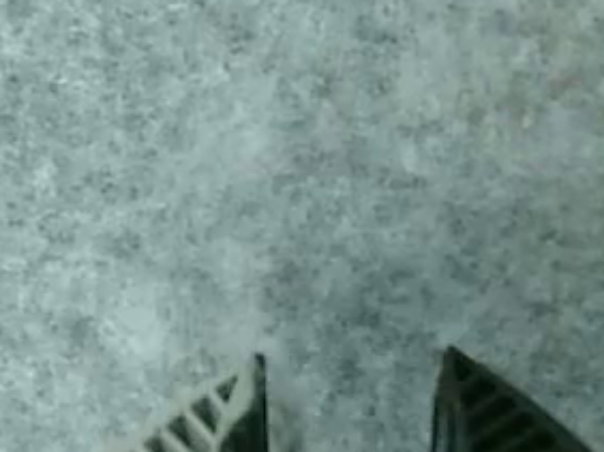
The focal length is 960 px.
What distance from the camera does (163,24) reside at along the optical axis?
0.482 feet

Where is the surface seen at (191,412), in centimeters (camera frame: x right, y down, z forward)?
(-1.3, 2.2, 11.6)

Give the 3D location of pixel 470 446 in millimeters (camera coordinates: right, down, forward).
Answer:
(19, 25, 106)

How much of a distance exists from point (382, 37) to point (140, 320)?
0.055 metres

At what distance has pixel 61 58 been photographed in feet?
0.490

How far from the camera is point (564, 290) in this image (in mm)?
137

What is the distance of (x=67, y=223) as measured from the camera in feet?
0.488

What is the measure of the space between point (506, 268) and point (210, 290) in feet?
0.144

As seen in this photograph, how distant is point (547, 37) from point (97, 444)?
0.090 m

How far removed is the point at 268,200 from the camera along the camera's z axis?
144mm

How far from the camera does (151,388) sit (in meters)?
0.147

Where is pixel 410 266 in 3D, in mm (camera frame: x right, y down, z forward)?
(16, 6, 141)

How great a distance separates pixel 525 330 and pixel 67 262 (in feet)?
0.227

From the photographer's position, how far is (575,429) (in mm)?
138

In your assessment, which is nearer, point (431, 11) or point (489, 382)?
point (489, 382)

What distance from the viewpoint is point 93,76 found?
0.148m

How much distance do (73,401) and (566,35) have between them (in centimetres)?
9.1

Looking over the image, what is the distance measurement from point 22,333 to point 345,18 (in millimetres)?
68

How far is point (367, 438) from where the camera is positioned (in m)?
0.142
